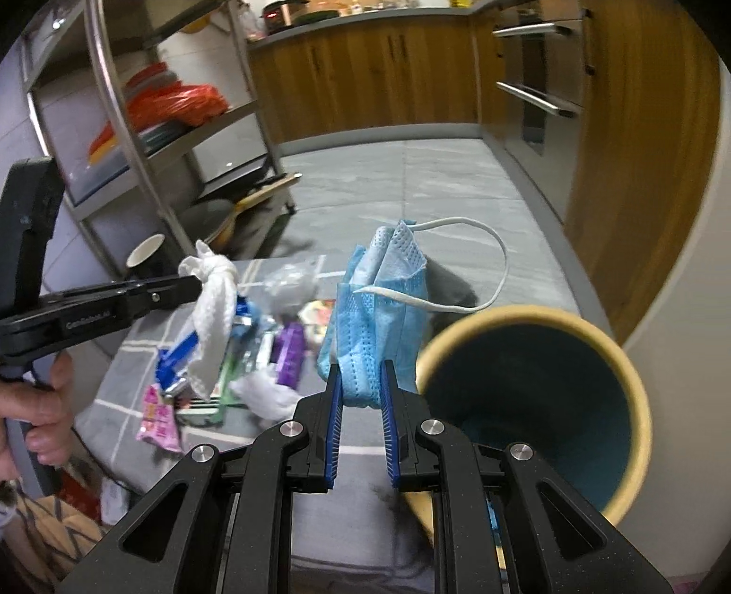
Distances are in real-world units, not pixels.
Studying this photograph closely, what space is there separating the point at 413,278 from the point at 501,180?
1.13 meters

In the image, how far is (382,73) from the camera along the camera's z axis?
1186 millimetres

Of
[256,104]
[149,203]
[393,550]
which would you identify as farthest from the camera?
[256,104]

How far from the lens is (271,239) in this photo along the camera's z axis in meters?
0.95

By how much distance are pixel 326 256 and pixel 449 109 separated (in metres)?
1.37

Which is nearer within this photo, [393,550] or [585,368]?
[393,550]

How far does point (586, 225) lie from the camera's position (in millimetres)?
475

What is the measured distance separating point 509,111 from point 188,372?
1193mm

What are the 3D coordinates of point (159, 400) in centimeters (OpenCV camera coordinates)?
(-24.0, 11.9, 26.1)

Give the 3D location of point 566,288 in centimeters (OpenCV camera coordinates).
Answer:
(50.1, -2.2, 60.0)

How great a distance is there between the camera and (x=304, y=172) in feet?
4.39

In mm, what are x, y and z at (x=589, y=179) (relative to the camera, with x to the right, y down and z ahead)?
(458, -242, 427)

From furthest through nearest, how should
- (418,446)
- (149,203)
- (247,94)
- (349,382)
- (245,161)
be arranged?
(247,94) > (245,161) > (149,203) > (349,382) > (418,446)

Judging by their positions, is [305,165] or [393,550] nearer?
[393,550]

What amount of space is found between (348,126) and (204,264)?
1582 millimetres

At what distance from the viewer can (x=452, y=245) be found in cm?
77.6

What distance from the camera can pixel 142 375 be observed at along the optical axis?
0.34 meters

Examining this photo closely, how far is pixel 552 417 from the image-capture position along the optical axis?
319 mm

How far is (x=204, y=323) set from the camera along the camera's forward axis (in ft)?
0.46

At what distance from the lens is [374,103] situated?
1328mm

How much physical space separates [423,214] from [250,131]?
1060 mm

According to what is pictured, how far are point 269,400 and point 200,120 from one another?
60.0 cm

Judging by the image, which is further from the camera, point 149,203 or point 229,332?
point 149,203
